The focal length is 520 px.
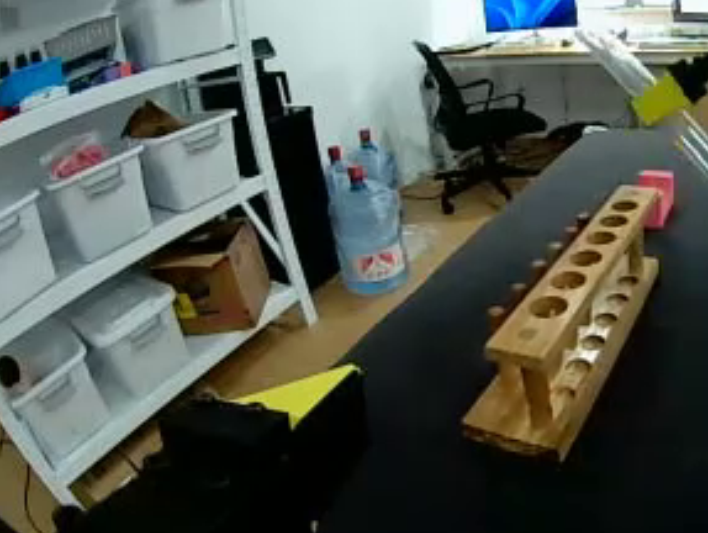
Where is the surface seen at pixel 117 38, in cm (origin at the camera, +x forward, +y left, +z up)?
(143.8, 81.9, 64.7)

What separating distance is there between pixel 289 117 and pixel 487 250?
155.2 centimetres

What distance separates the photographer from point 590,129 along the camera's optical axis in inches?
34.45

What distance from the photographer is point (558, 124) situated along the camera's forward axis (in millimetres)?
2867

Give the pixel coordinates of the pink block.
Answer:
[664,188]

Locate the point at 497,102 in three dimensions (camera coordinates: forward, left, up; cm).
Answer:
(262.6, -75.0, 88.6)

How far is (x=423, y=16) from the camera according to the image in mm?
2713

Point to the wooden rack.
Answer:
(576,322)

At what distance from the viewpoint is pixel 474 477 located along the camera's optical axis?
28.9cm

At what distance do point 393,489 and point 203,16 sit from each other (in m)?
1.433

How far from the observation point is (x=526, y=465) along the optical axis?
0.285 metres

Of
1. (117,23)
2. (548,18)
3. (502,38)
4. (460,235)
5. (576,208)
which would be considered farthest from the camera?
(502,38)

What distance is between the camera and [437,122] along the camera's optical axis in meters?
2.638

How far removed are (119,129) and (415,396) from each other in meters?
1.646

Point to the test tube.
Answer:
(701, 139)

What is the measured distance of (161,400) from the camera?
4.862ft

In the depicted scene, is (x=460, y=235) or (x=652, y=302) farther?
(x=460, y=235)

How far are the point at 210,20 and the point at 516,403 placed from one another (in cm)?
143.0

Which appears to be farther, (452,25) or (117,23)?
(452,25)

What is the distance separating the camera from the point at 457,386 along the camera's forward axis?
0.368 meters
